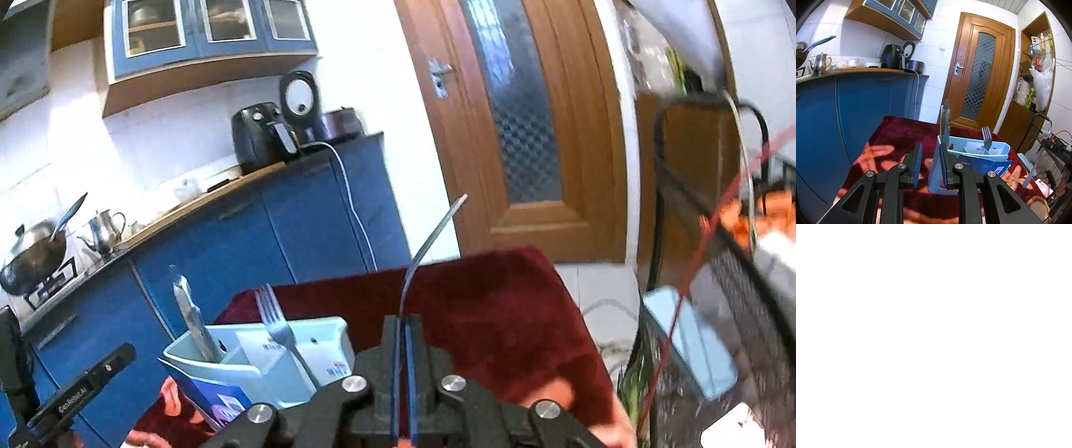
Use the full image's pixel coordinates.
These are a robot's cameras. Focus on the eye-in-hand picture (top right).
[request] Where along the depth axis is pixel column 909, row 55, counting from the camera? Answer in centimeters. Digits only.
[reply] 130.6
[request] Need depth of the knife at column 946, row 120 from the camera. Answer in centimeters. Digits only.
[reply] 19.8
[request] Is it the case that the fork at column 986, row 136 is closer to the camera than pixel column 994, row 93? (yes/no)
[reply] Yes.
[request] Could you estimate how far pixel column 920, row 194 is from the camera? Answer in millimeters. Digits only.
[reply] 174
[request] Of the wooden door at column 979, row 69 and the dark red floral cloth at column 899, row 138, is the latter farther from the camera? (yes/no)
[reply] No.
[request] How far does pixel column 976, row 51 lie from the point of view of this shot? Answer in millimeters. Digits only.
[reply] 1110
